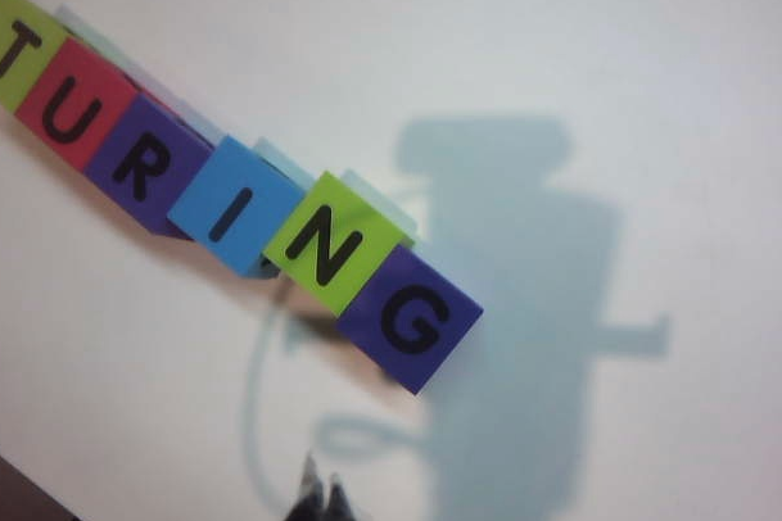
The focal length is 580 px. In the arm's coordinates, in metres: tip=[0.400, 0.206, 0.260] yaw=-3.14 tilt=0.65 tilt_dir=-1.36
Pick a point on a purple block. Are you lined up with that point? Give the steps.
Purple block: pixel (410, 317)
Spot straight below the gripper: (420, 382)
Offset right in the picture ~ -0.005 m
Offset up in the picture ~ 0.029 m
Picture right, in the arm's axes = (cos(yaw), sin(yaw)) = (cos(-3.14), sin(-3.14)) = (-1.000, -0.002)
Picture up, in the arm's axes = (-sin(yaw), cos(yaw)) = (0.002, -1.000)
Move = offset right * picture right + offset up * picture up = -0.005 * (-1.000, -0.002) + 0.029 * (0.002, -1.000) = (0.005, -0.029) m
Target = tip + move = (0.400, 0.206) + (0.005, -0.029) = (0.405, 0.177) m
Distance to move = sqrt(0.005**2 + (-0.029)**2) = 0.029 m
Lined up (within 0.02 m)? 0.029 >= 0.02, so no
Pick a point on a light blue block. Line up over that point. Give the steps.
Light blue block: pixel (233, 208)
Spot straight below the gripper: (420, 382)
Offset right in the picture ~ -0.092 m
Offset up in the picture ~ 0.080 m
Picture right, in the arm's axes = (cos(yaw), sin(yaw)) = (cos(-3.14), sin(-3.14)) = (-1.000, -0.002)
Picture up, in the arm's axes = (-sin(yaw), cos(yaw)) = (0.002, -1.000)
Move = offset right * picture right + offset up * picture up = -0.092 * (-1.000, -0.002) + 0.080 * (0.002, -1.000) = (0.092, -0.080) m
Target = tip + move = (0.400, 0.206) + (0.092, -0.080) = (0.492, 0.126) m
Distance to move = sqrt(0.092**2 + (-0.080)**2) = 0.122 m
Lined up before the move (within 0.02 m)? 0.122 >= 0.02, so no
